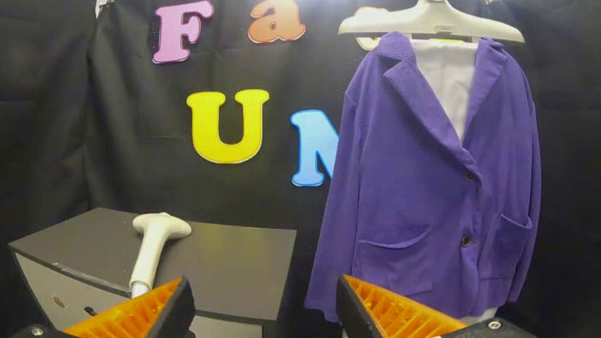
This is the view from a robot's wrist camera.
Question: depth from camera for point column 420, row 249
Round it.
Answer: It's roughly 46 centimetres from the lens.

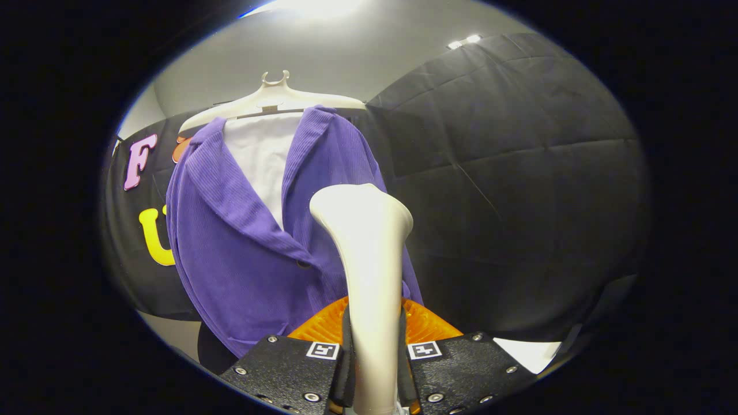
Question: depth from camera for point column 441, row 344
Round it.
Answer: It's roughly 6 centimetres from the lens.

